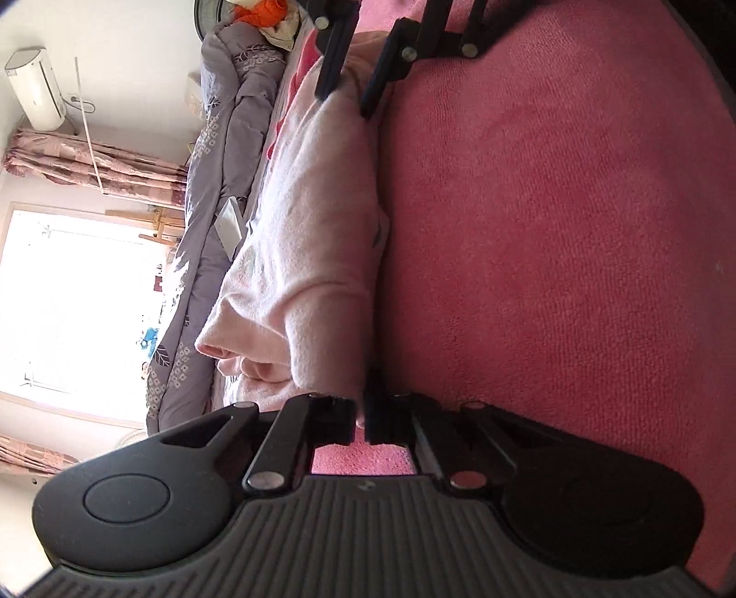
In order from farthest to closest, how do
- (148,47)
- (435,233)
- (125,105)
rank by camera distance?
(125,105) → (148,47) → (435,233)

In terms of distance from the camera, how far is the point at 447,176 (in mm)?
124

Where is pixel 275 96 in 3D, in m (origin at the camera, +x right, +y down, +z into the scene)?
(-0.301, -0.646, 0.932)

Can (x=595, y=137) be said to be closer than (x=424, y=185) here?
Yes

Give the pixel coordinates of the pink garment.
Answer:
[318, 221]

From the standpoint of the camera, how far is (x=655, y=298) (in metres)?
0.060

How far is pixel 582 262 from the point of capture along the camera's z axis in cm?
7.8

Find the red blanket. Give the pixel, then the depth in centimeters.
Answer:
[575,230], 8.1 centimeters

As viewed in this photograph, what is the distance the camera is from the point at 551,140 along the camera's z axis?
87 millimetres

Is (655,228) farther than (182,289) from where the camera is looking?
No

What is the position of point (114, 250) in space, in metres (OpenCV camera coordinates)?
(-2.283, -0.436, 2.437)

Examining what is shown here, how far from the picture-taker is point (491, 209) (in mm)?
106

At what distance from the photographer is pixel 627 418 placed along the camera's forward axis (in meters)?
0.061

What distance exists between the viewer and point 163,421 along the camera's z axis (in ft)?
2.894

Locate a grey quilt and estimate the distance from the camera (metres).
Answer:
(221, 138), 0.925 metres

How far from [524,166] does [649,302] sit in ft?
0.189

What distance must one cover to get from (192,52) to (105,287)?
2.172 meters

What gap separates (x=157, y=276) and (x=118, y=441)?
1261 mm

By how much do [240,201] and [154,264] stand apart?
1763 mm

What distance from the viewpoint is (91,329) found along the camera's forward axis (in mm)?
2333
